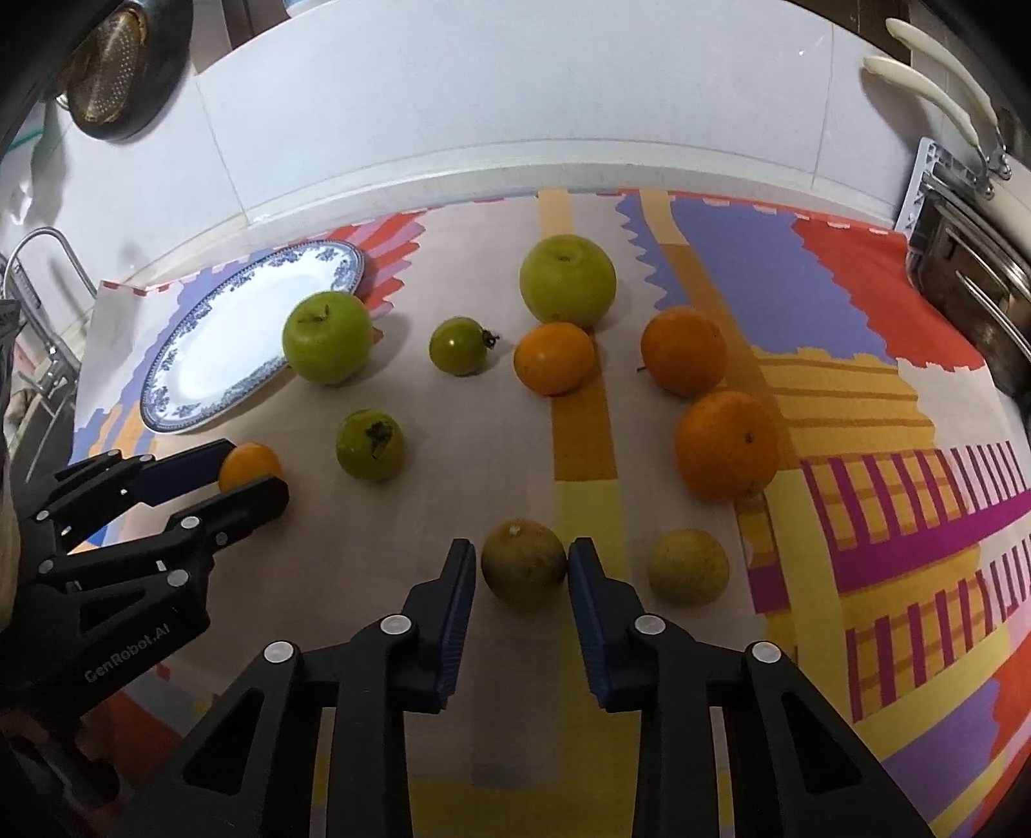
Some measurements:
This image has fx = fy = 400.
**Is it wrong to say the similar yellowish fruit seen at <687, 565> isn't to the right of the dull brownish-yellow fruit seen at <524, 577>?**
Yes

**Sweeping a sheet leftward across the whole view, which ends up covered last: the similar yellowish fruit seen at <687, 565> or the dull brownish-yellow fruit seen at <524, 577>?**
The dull brownish-yellow fruit

